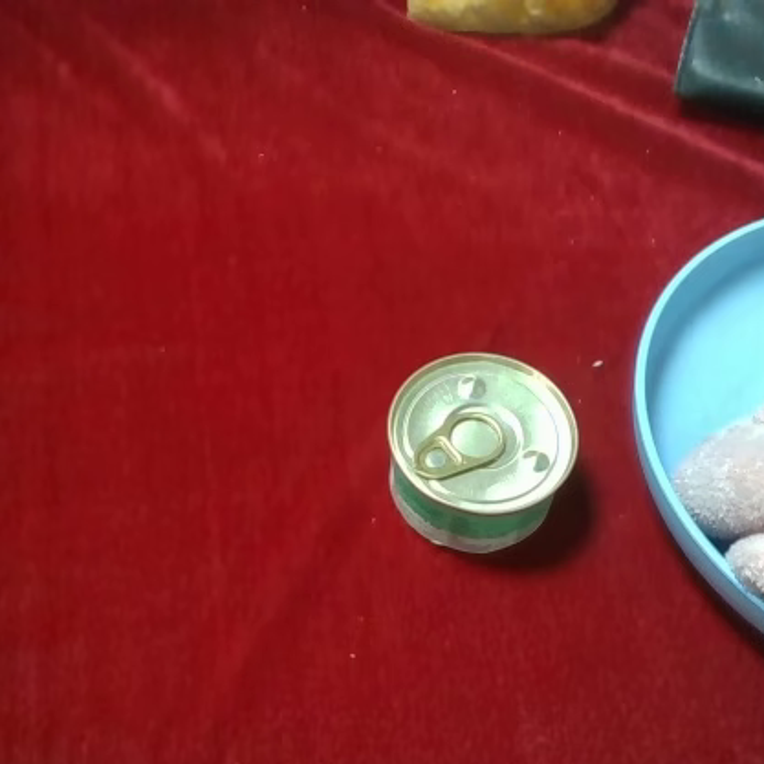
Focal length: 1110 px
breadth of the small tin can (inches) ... 2.5
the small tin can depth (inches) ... 15.6
